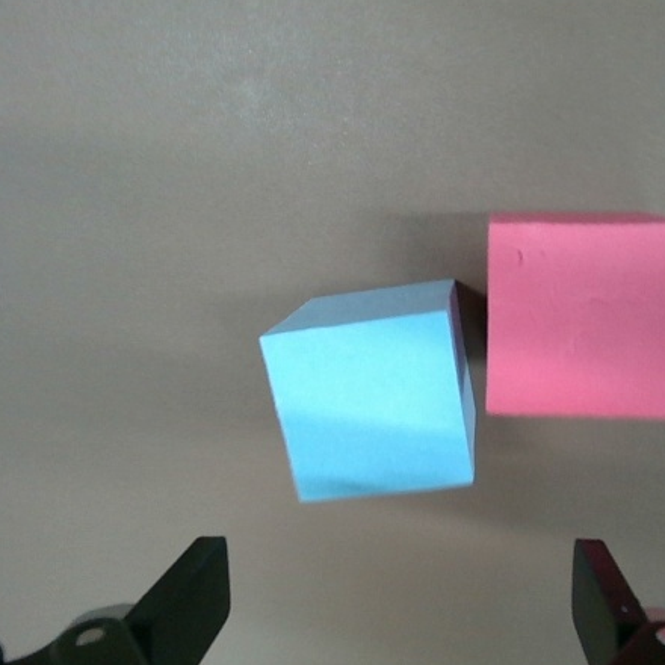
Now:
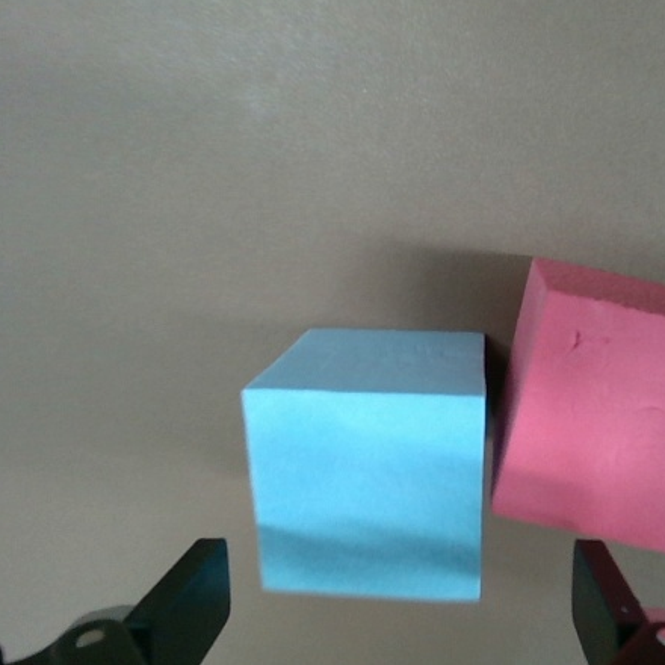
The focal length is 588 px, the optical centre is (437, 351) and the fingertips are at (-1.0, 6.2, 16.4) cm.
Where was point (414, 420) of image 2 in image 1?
[400, 338]
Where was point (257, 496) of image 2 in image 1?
[284, 424]
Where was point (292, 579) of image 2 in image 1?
[321, 490]
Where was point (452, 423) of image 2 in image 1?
[426, 336]
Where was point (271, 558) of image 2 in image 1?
[302, 474]
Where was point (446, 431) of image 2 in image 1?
[422, 343]
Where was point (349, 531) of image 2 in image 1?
[357, 438]
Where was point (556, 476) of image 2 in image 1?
[530, 370]
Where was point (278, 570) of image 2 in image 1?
[309, 483]
